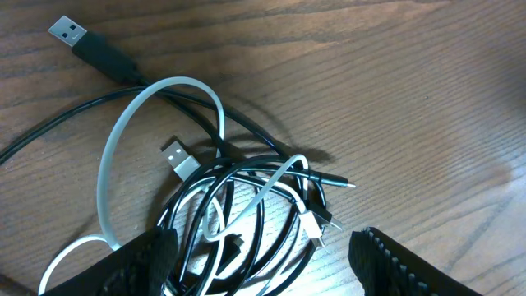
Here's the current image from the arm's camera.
[request] Should the arm shift up or down, in the image from its camera, to be aimed at the black USB plug @ (69, 33)?
A. up
B. down
[reply] A
[request] Should the end effector go left or right so it's aligned with the black USB plug @ (69, 33)?
A. left
B. right
[reply] A
